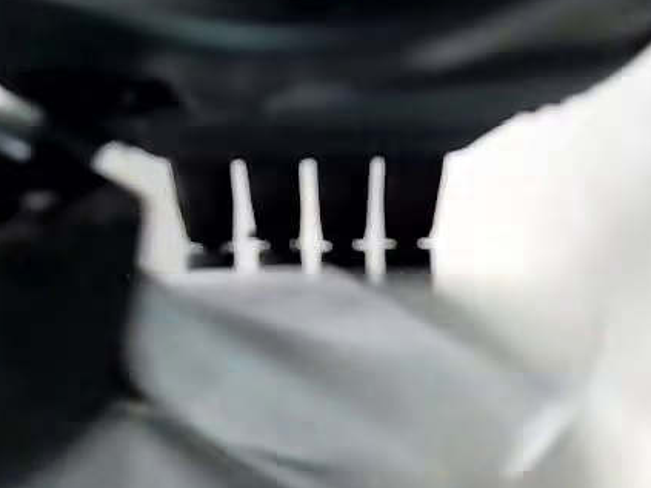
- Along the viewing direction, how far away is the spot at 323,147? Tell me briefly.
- About 3.1 in from the camera.
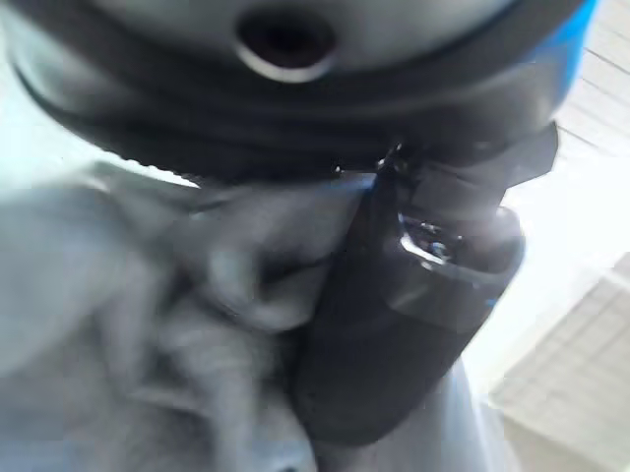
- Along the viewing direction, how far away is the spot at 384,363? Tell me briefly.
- About 2.9 in from the camera.
